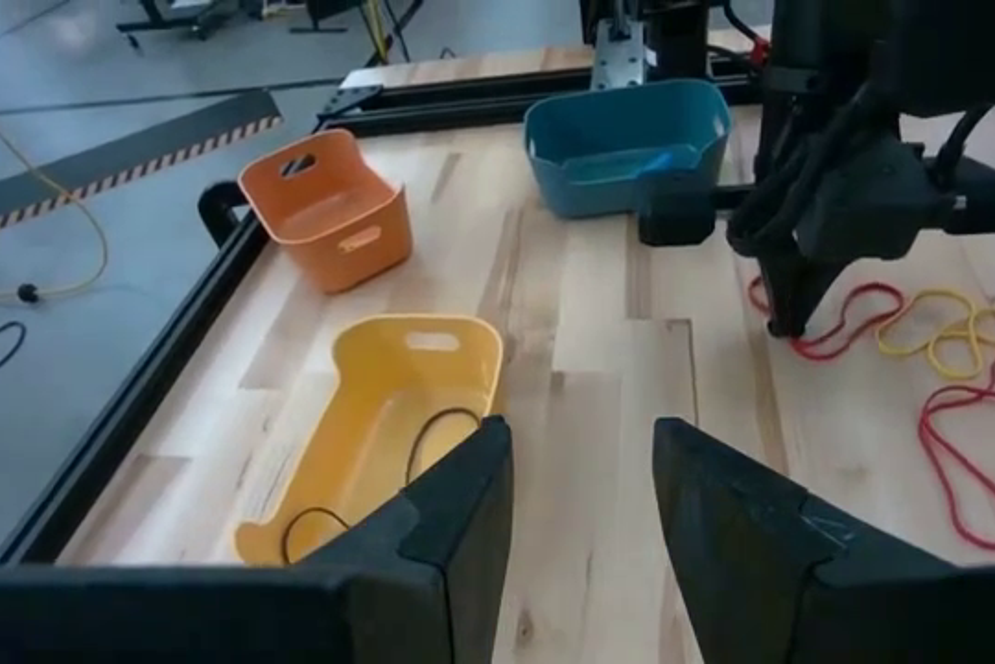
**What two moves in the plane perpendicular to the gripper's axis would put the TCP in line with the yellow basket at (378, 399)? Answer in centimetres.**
10.4 cm left, then 10.5 cm down

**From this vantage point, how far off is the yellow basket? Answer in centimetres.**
Around 36.7 cm

